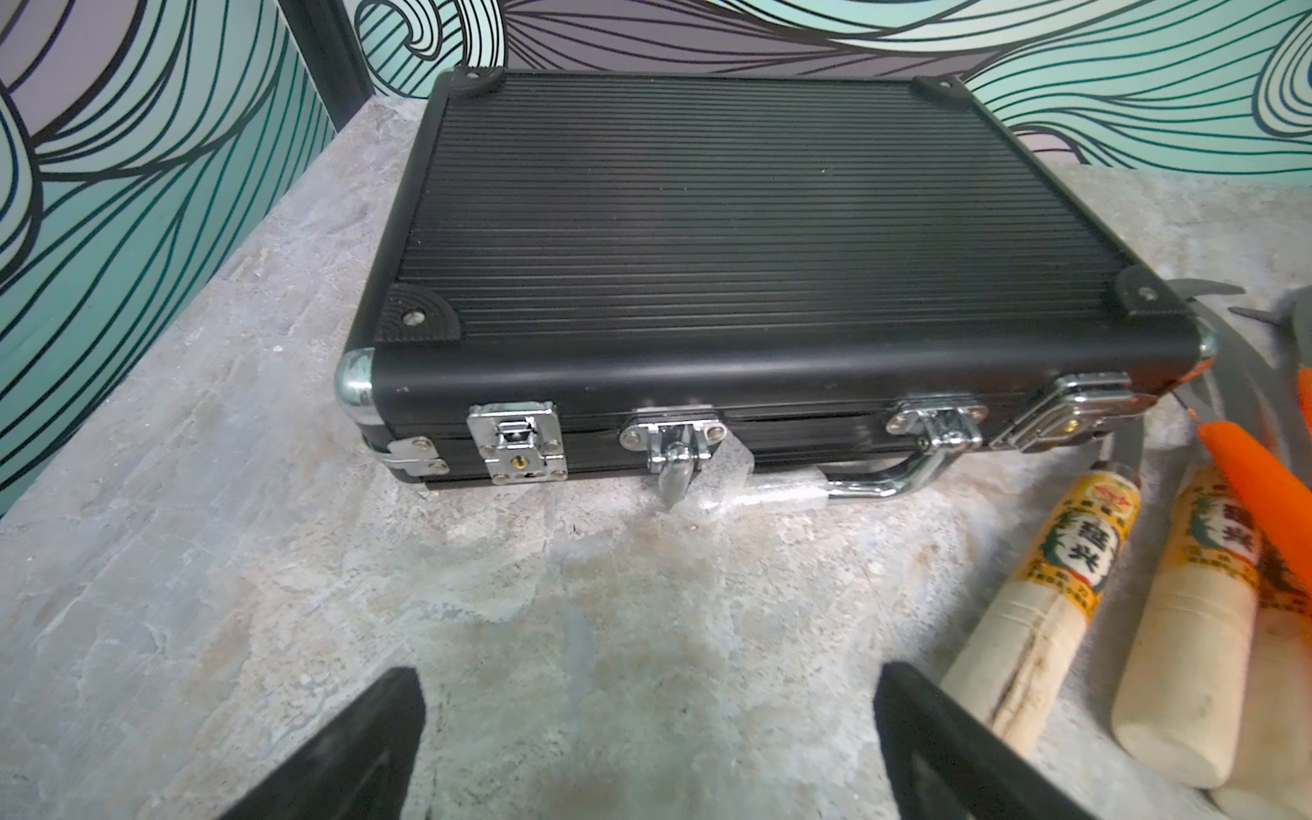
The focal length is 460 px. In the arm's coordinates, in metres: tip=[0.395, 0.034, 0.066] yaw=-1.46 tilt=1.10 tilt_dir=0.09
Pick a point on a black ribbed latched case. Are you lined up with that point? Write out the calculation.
Black ribbed latched case: pixel (786, 254)
Where the gripper would land if lowered straight down: (640, 711)
Gap right in the picture ≈ 0.053 m
Gap up in the picture ≈ 0.132 m
Picture right, in the arm's axes = (cos(yaw), sin(yaw)) = (cos(-1.46), sin(-1.46)) = (0.111, -0.994)
Picture up, in the arm's axes = (-sin(yaw), cos(yaw)) = (0.994, 0.111)
Move = gap right × picture right + gap up × picture up = 0.053 × (0.111, -0.994) + 0.132 × (0.994, 0.111) = (0.137, -0.038) m
Goal = tip + move = (0.395, 0.034) + (0.137, -0.038) = (0.532, -0.004) m
Distance to move = √(0.137² + (-0.038)²) = 0.142 m
Lined up (within 0.02 m)? 0.142 ≥ 0.02, so no
